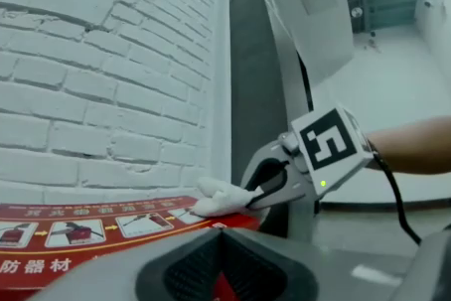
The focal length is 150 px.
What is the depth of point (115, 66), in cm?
29.7
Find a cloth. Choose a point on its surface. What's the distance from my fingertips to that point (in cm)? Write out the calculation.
Where the fingertips would meet: pixel (223, 223), depth ≈ 11.0 cm
Cloth: pixel (218, 196), depth ≈ 20.6 cm
Ahead = object depth - fingertip depth = 20.6 - 11.0 = 9.6 cm
Right of the fingertips ≈ -0.1 cm
Down from the fingertips ≈ 0.5 cm
Distance = √(ahead² + right² + down²) = √(9.6² + (-0.1)² + 0.5²) = 9.6 cm
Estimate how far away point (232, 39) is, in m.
0.570
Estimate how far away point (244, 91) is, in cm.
50.5
